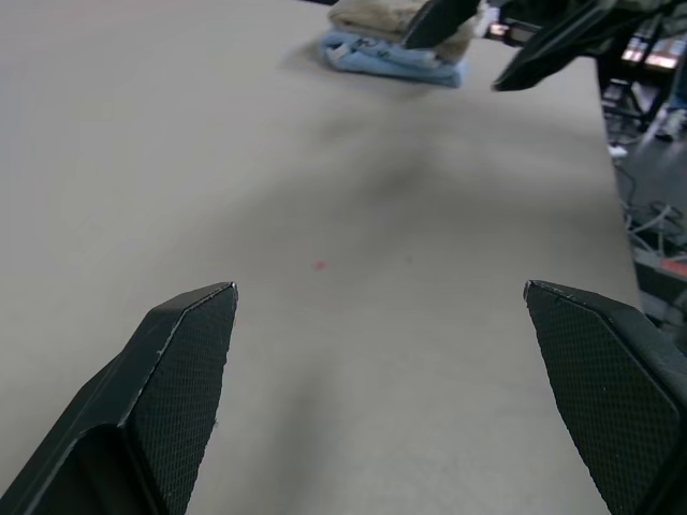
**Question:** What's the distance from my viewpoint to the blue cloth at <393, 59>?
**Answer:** 459 mm.

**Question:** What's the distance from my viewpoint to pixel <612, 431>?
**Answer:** 69 mm.

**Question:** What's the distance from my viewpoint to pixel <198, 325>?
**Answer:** 79 mm.

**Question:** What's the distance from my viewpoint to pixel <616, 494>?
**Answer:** 67 mm.

